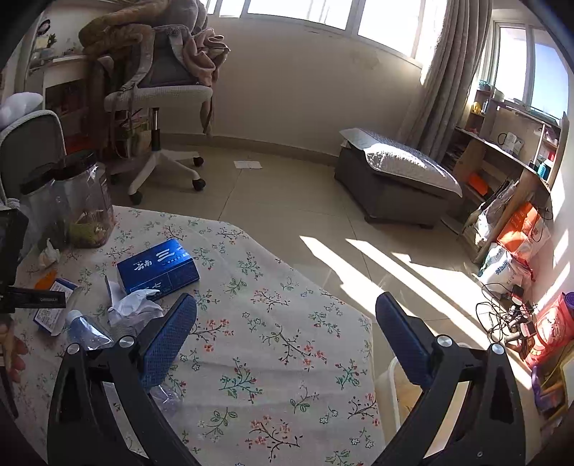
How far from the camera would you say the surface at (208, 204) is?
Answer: ~91.0 centimeters.
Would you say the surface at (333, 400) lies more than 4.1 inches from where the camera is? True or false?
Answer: True.
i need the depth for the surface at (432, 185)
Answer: ~91.2 centimeters.
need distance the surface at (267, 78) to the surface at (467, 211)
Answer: ~182.5 centimeters.
